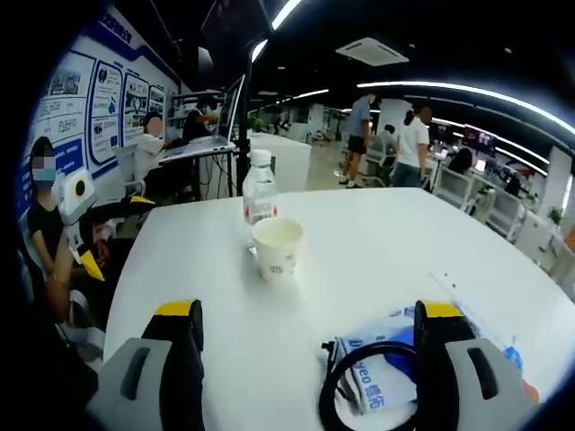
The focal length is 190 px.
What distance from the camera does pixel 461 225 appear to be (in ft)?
1.810

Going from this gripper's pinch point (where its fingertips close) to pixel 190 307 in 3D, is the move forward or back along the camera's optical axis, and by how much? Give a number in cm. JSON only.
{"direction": "back", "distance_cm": 4.8}

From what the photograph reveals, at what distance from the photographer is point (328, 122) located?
16.254ft

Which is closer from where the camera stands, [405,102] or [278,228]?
[278,228]

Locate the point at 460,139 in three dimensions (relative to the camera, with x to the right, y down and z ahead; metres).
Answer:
(2.551, -1.313, 2.162)

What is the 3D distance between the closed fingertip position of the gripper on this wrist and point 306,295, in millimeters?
153

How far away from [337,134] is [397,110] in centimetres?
186.0

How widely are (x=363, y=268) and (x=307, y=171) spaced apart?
1.852m

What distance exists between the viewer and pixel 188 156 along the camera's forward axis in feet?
1.609

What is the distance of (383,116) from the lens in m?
4.344

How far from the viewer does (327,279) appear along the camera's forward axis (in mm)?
301

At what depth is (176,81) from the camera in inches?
107.83

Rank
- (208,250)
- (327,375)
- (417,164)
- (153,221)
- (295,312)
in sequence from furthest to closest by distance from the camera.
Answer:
(417,164)
(153,221)
(208,250)
(295,312)
(327,375)

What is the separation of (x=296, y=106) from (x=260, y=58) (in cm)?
184.2

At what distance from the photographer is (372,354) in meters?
0.149

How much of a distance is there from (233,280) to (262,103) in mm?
5550

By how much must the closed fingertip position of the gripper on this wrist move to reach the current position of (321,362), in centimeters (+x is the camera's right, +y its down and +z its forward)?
(0.6, 11.2, 4.7)

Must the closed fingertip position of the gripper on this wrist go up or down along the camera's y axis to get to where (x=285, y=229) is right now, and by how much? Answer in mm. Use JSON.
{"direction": "up", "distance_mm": 40}

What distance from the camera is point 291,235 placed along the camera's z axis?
0.917ft

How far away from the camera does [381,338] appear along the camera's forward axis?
18.3 cm

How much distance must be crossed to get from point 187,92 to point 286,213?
5.030 metres

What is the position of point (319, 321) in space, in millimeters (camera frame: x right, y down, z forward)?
(18, 138, 230)

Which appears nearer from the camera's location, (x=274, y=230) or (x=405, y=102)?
(x=274, y=230)

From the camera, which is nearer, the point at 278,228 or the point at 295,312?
the point at 295,312

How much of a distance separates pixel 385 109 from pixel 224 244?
5438 mm

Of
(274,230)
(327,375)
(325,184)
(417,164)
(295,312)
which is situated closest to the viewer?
(327,375)

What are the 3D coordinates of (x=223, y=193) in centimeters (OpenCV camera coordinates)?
(-83.4, -25.6, 177.4)
